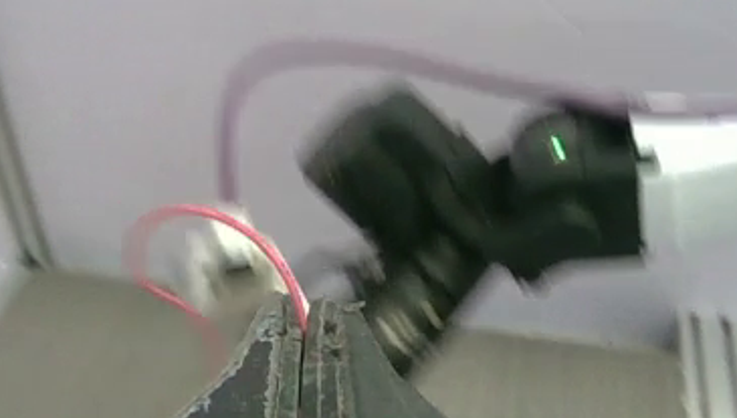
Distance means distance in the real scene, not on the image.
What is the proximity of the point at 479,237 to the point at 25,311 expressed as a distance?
66.1cm

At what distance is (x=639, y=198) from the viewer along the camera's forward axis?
1.361ft

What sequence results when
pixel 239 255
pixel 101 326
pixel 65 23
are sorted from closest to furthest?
1. pixel 239 255
2. pixel 65 23
3. pixel 101 326

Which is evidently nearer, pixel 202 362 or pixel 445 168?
pixel 445 168

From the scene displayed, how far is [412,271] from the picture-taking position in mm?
451

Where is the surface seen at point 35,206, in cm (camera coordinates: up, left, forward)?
(0.3, 38.6, 99.1)

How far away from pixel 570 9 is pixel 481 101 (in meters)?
0.115

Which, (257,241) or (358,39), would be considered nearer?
(257,241)

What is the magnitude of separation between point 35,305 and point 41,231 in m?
0.109

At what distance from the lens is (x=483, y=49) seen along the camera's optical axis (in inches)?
30.34

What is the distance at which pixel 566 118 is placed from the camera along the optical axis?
0.449 meters

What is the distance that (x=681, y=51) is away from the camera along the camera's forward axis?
0.735 m

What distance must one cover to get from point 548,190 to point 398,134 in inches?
3.05

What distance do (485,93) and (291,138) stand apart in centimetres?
19.8

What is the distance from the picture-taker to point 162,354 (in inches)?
34.43

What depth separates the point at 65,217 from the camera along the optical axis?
0.990m

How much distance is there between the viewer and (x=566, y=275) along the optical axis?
35.35 inches

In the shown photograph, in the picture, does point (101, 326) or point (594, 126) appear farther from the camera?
point (101, 326)

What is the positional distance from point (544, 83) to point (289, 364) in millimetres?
701

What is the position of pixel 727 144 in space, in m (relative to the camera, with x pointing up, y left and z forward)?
(0.030, -0.166, 0.410)

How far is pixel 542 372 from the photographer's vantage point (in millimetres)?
848

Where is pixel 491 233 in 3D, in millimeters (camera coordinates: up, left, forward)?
(-12, -60, 436)

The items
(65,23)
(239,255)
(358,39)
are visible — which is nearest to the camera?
(239,255)
